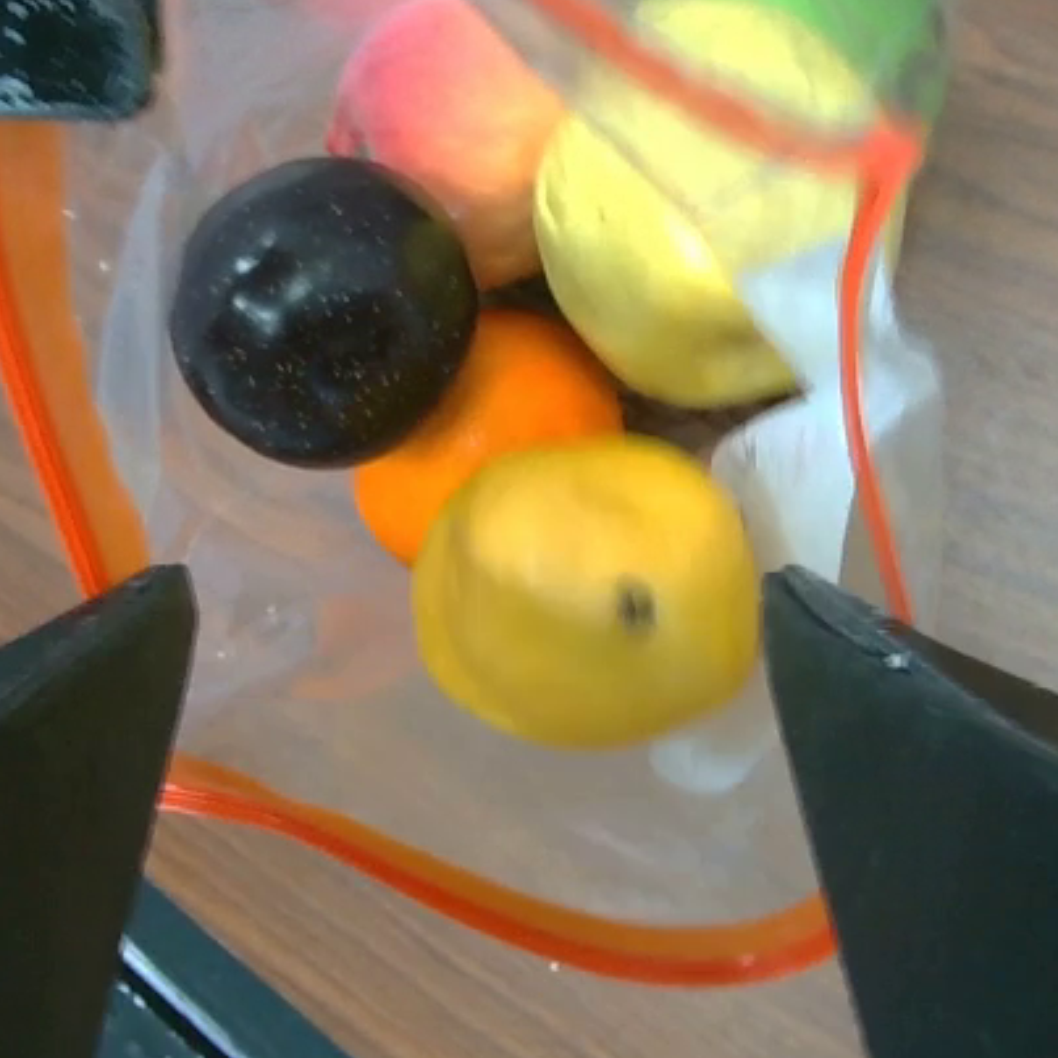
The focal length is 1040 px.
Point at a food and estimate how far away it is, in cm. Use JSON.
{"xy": [321, 316], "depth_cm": 20.4}
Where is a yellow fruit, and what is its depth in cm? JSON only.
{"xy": [584, 578], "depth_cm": 17.7}
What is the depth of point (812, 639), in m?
0.13
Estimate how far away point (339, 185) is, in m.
0.21
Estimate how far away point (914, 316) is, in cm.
30.3
